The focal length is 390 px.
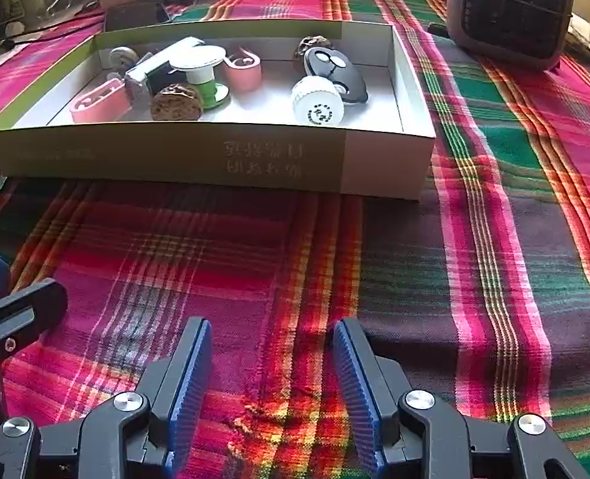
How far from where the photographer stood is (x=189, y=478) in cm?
9.7

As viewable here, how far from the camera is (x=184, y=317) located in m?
0.13

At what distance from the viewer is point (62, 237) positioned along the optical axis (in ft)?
0.52

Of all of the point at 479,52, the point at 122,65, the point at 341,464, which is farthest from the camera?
the point at 479,52

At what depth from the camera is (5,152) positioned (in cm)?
16.8

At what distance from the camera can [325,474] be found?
9.8 cm

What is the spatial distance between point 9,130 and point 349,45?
0.751 feet

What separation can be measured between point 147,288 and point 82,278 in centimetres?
3.1

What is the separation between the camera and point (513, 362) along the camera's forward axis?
118 mm

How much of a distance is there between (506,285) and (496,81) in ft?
0.66

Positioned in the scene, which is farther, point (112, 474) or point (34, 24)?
point (34, 24)

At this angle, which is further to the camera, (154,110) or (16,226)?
(154,110)

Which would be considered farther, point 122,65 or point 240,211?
point 122,65

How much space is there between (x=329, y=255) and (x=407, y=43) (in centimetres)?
25.3

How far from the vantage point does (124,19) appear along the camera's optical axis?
0.35 m

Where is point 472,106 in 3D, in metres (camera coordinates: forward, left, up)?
(0.232, -0.122, 0.089)

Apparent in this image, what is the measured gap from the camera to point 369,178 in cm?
16.3

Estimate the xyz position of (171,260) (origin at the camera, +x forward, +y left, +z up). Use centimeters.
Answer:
(15.0, 5.0, -0.9)

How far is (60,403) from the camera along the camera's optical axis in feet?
0.35

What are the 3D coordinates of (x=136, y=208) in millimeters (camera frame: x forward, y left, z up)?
(169, 74, 14)

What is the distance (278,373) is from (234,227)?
6.7 centimetres

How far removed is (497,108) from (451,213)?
0.410 feet

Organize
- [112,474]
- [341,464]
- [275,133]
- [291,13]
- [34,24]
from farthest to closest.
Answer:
[34,24], [291,13], [275,133], [341,464], [112,474]
